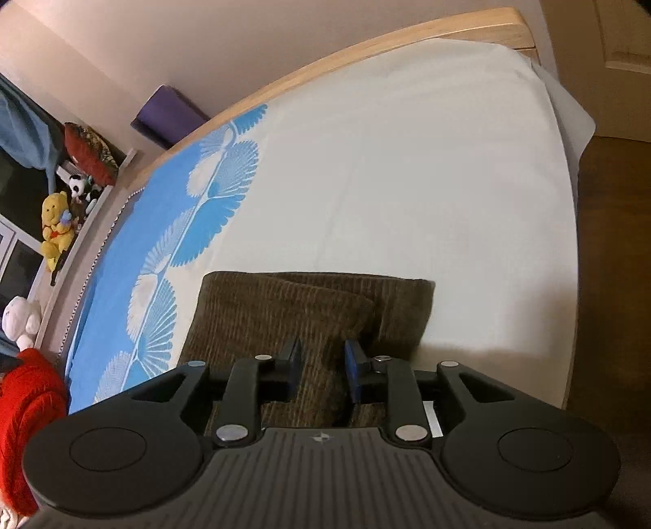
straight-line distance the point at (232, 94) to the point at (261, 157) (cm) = 73
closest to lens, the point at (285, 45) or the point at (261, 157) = point at (261, 157)
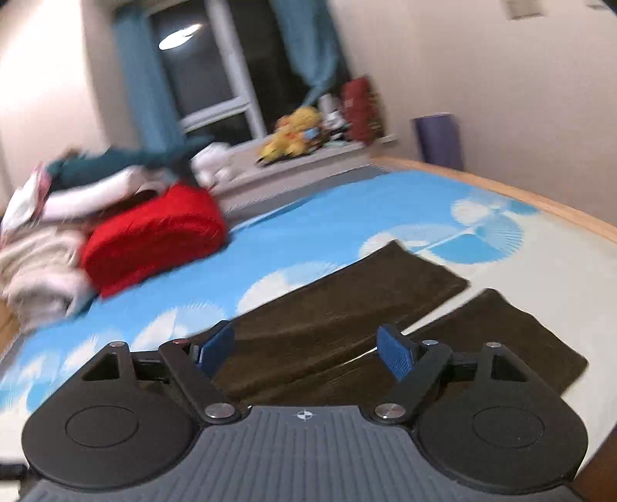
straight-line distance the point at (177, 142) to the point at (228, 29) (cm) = 99
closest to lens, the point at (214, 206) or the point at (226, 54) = point at (214, 206)
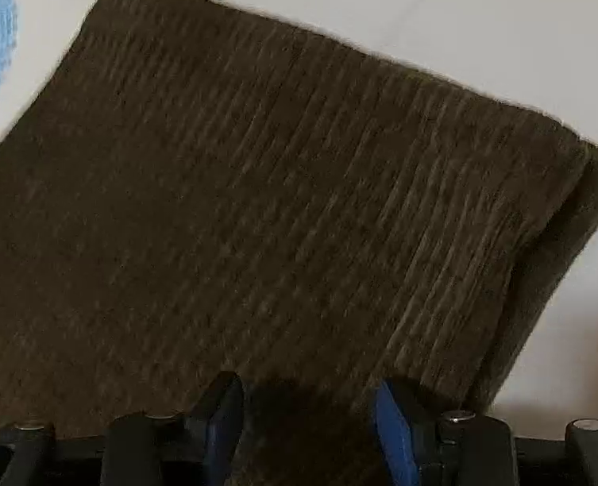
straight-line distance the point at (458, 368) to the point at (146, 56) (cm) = 17
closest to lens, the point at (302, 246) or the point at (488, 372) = point at (488, 372)
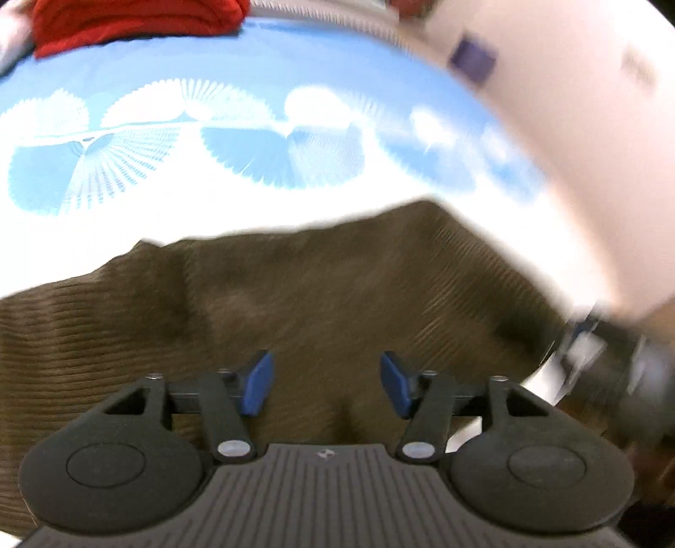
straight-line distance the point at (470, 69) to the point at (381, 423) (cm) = 147
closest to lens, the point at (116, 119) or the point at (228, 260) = point at (228, 260)
